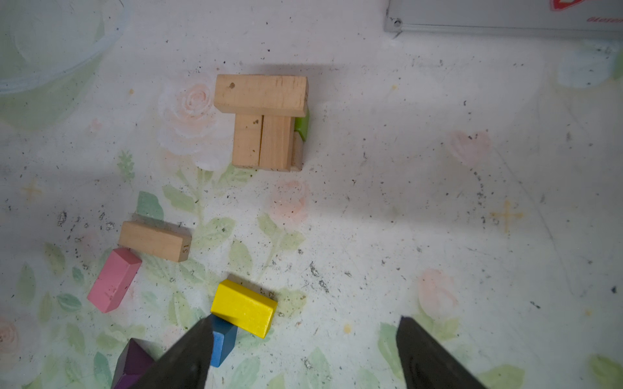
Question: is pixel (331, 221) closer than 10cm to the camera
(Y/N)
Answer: N.

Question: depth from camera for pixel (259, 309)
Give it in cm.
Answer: Approx. 20.9cm.

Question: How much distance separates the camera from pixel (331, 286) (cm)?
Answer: Approx. 21.6cm.

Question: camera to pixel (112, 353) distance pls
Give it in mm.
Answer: Approx. 250mm.

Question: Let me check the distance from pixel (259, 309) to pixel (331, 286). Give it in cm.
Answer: Approx. 7.2cm.

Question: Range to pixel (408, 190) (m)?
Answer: Approx. 0.208m.

